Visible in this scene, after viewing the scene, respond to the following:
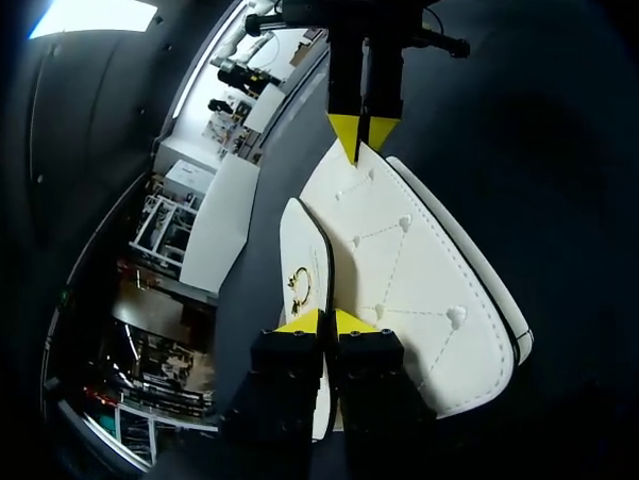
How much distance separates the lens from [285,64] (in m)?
3.771

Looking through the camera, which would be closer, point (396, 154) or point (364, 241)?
point (364, 241)

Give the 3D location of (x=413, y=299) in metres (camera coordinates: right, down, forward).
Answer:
(0.040, 0.026, 0.090)

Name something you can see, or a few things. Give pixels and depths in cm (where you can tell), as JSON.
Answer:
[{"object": "gold ring clasp", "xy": [301, 283]}, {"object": "bag", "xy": [412, 287], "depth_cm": 9.1}]

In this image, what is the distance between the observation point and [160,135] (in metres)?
4.195

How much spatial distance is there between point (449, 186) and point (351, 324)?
0.122 meters

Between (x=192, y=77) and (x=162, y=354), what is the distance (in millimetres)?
6158

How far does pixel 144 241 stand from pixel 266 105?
3116mm

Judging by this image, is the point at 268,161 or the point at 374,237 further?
the point at 268,161

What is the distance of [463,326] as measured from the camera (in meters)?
0.065

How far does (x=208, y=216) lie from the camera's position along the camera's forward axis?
523 millimetres

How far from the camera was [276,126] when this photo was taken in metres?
1.049

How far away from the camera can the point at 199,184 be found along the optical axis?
13.877 ft

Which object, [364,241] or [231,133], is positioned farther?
[231,133]

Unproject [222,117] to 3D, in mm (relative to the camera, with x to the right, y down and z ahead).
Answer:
(-2281, -2818, 4339)

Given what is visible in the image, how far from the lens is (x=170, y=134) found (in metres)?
4.498

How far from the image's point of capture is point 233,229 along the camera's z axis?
55.3 cm

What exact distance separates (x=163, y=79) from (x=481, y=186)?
18.482ft
